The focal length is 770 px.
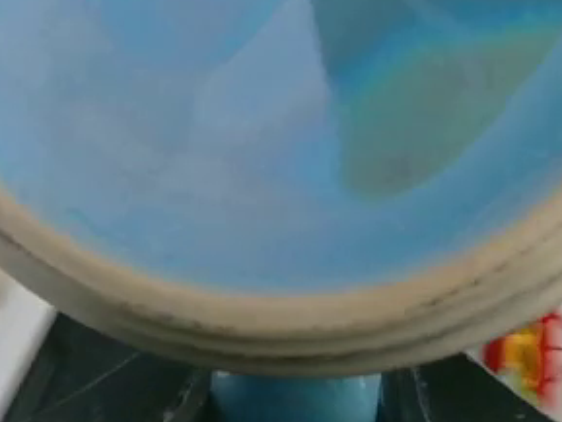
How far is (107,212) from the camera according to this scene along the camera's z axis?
0.080 metres

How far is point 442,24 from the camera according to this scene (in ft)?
0.244

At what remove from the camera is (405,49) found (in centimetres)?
7.5

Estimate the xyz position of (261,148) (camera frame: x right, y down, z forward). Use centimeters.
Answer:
(-0.2, -0.6, 7.8)

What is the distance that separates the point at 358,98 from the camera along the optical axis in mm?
76

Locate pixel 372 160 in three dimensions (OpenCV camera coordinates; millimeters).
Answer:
(9, -5, 75)

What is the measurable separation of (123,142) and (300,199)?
0.77 inches

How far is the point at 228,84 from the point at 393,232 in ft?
0.075

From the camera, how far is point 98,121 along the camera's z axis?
0.267ft

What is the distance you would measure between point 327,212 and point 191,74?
0.80 inches

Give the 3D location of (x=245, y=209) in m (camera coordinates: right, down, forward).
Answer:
(-0.003, 0.000, 0.077)

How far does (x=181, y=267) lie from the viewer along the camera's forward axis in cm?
7.8

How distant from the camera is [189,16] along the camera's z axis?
8.0cm

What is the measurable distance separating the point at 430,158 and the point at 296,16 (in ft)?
0.066

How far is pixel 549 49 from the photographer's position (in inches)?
2.85

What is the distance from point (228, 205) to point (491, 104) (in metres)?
0.028

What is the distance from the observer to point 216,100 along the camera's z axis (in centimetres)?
7.9
